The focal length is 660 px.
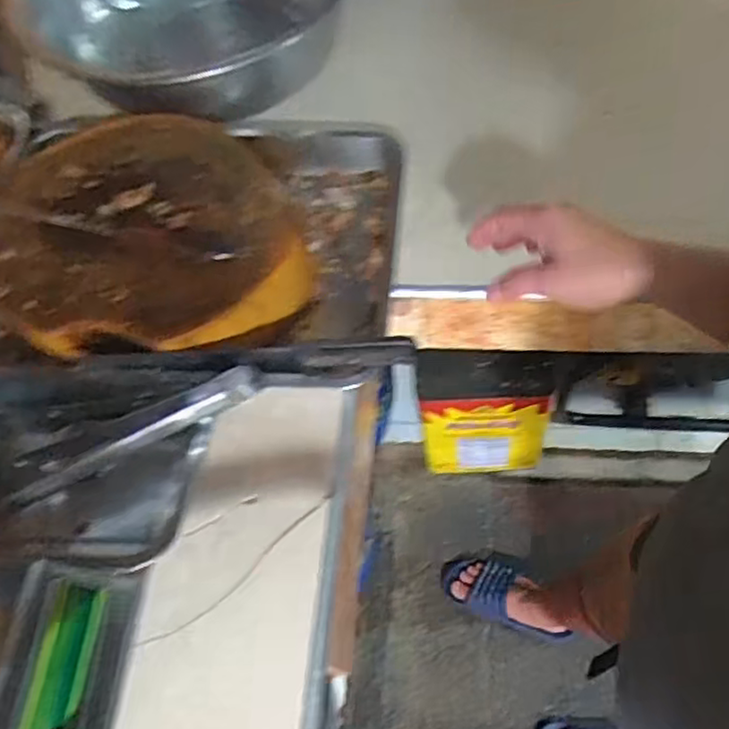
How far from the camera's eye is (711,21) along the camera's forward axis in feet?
2.909

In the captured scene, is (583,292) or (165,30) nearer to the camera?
(583,292)

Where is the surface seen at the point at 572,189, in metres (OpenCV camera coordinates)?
(0.365, -0.303, 1.105)

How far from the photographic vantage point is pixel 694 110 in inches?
39.53

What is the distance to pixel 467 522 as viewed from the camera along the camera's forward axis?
55.29 inches

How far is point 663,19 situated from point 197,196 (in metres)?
0.696

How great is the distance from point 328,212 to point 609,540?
0.966 meters

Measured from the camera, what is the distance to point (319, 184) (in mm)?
815

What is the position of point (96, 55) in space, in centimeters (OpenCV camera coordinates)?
(-32.3, -38.5, 91.1)

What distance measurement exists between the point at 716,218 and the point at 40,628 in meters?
1.139

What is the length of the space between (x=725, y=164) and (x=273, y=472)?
0.922m

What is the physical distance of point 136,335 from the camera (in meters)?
0.651

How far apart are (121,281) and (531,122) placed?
0.658 meters

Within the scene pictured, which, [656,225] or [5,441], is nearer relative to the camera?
[5,441]

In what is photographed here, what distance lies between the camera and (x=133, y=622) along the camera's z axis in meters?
0.586

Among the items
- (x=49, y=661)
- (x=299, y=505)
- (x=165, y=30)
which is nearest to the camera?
(x=49, y=661)

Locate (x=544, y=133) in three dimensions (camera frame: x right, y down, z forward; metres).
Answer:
(0.294, -0.369, 1.030)

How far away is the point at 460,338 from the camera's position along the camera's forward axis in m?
0.787

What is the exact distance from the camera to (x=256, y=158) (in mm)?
797

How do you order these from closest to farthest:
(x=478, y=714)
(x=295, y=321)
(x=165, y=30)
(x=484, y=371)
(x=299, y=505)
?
(x=299, y=505) → (x=295, y=321) → (x=165, y=30) → (x=484, y=371) → (x=478, y=714)

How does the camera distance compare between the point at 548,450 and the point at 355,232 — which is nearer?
the point at 355,232

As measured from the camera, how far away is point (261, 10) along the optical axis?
939 mm

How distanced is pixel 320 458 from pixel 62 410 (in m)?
0.246
